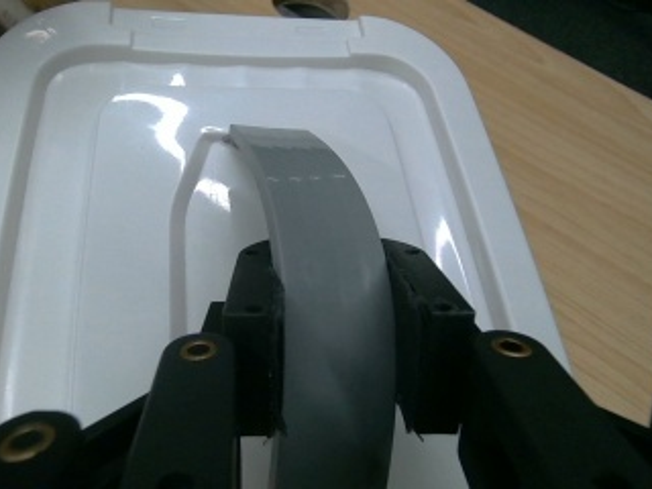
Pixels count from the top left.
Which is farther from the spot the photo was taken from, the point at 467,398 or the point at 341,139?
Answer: the point at 341,139
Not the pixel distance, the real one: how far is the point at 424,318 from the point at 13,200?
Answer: 17.1cm
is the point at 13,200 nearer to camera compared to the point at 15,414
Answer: nope
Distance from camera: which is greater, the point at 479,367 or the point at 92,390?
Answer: the point at 92,390
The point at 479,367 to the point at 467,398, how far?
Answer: 0.8cm
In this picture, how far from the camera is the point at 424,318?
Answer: 7.5cm
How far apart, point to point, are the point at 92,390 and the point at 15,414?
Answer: 2.4cm
